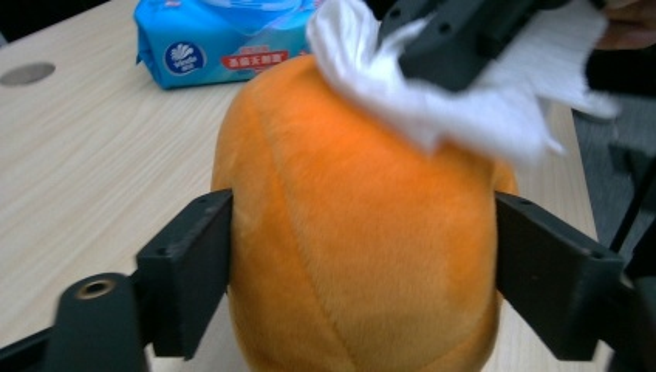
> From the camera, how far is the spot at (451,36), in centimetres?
It's roughly 7.6 centimetres from the lens.
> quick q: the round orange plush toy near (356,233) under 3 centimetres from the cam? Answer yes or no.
no
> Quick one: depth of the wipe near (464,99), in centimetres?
It's about 8.2 centimetres away.
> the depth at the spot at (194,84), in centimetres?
That's 31.2 centimetres.
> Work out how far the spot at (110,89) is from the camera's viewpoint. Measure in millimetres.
About 319 millimetres from the camera.
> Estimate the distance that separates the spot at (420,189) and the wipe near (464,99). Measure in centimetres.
Approximately 2.5 centimetres.
